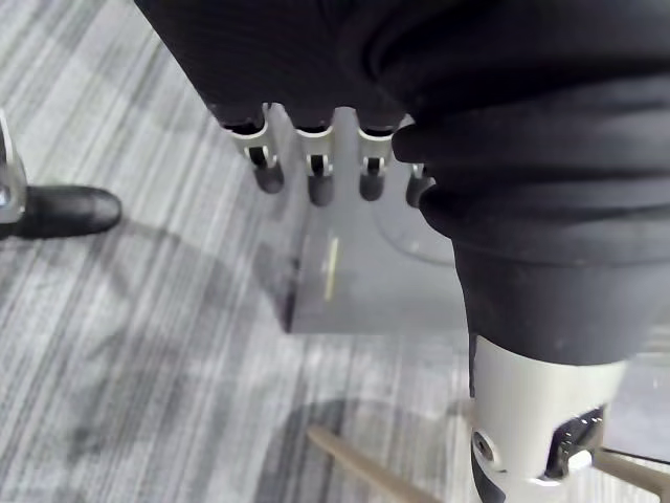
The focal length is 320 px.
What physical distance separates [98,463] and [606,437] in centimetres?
78.7

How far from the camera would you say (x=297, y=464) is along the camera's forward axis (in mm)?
515

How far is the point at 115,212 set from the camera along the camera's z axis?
0.457 metres

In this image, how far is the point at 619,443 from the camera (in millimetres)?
539

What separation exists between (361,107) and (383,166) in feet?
0.214

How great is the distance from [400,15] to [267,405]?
21.57 inches

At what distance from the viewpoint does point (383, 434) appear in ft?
2.016

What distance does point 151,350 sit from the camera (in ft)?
1.451

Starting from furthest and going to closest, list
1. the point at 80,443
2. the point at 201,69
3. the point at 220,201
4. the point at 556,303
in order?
the point at 220,201
the point at 80,443
the point at 201,69
the point at 556,303

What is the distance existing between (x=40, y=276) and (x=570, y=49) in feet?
1.798

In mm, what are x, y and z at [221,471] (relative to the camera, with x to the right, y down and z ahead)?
(-176, 302, 456)

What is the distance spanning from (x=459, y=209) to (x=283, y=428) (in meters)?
0.547

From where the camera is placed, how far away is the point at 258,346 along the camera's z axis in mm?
521

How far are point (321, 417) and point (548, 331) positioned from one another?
0.561 meters

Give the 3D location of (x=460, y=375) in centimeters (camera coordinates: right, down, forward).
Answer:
(28.5, 27.9, 77.1)

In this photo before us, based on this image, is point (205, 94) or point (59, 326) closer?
point (205, 94)

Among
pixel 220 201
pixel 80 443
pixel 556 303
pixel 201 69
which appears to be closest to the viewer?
pixel 556 303

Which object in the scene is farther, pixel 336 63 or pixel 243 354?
pixel 243 354

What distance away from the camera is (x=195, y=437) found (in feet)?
1.469

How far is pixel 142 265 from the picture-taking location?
46.0 cm

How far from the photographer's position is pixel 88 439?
388mm

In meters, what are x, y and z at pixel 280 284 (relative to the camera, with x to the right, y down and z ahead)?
(-0.114, 0.042, 0.565)
